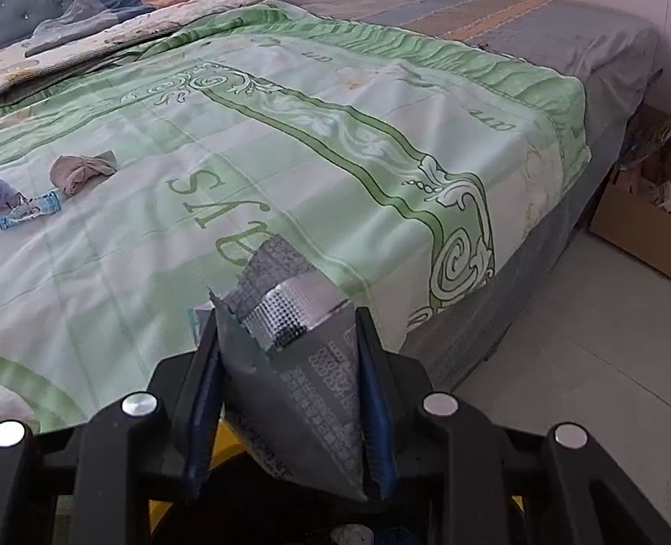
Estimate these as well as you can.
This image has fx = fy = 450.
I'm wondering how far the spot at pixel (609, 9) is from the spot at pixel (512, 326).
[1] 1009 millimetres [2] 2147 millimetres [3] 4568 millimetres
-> 1
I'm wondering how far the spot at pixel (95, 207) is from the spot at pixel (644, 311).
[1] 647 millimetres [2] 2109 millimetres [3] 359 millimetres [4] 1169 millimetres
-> 4
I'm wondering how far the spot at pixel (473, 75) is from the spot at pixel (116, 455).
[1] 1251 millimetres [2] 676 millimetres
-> 2
